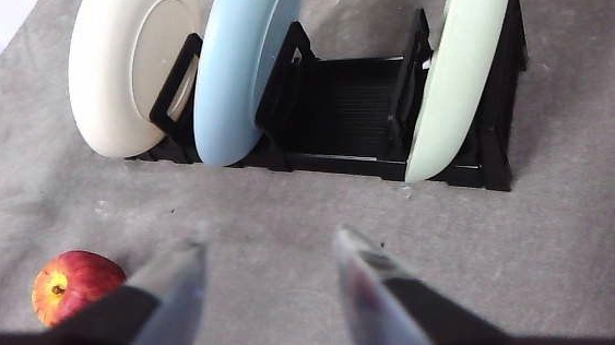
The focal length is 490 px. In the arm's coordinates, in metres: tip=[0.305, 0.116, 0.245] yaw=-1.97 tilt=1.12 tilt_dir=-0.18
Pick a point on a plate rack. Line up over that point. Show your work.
Plate rack: at (353, 118)
Where the gripper would land: below the picture
Error right in the picture ≈ -0.018 m
Error up in the picture ≈ 0.232 m
Picture right, in the arm's axes = (cos(yaw), sin(yaw)) = (cos(-1.97), sin(-1.97)) = (-0.389, -0.921)
Picture up, in the arm's axes = (-sin(yaw), cos(yaw)) = (0.921, -0.389)
Move = error right × picture right + error up × picture up = -0.018 × (-0.389, -0.921) + 0.232 × (0.921, -0.389) = (0.221, -0.074) m
Goal = tip + move = (0.305, 0.116) + (0.221, -0.074) = (0.526, 0.042) m
Length of the move = √(0.221² + (-0.074)²) = 0.233 m
Lined up before the move (within 0.02 m)? 0.233 ≥ 0.02, so no
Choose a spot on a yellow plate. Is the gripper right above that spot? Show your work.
Yellow plate: at (129, 48)
Where the gripper would land: below the picture
Error right in the picture ≈ -0.172 m
Error up in the picture ≈ 0.263 m
Picture right, in the arm's axes = (cos(yaw), sin(yaw)) = (cos(-1.97), sin(-1.97)) = (-0.389, -0.921)
Picture up, in the arm's axes = (-sin(yaw), cos(yaw)) = (0.921, -0.389)
Move = error right × picture right + error up × picture up = -0.172 × (-0.389, -0.921) + 0.263 × (0.921, -0.389) = (0.309, 0.056) m
Goal = tip + move = (0.305, 0.116) + (0.309, 0.056) = (0.614, 0.172) m
Length of the move = √(0.309² + 0.056²) = 0.314 m
Lined up (within 0.02 m)? 0.314 ≥ 0.02, so no
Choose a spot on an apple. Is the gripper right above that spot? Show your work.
Apple: at (78, 287)
Where the gripper would land: below the picture
Error right in the picture ≈ -0.258 m
Error up in the picture ≈ 0.106 m
Picture right, in the arm's axes = (cos(yaw), sin(yaw)) = (cos(-1.97), sin(-1.97)) = (-0.389, -0.921)
Picture up, in the arm's axes = (-sin(yaw), cos(yaw)) = (0.921, -0.389)
Move = error right × picture right + error up × picture up = -0.258 × (-0.389, -0.921) + 0.106 × (0.921, -0.389) = (0.198, 0.196) m
Goal = tip + move = (0.305, 0.116) + (0.198, 0.196) = (0.503, 0.312) m
Length of the move = √(0.198² + 0.196²) = 0.279 m
Lined up (within 0.02 m)? 0.279 ≥ 0.02, so no
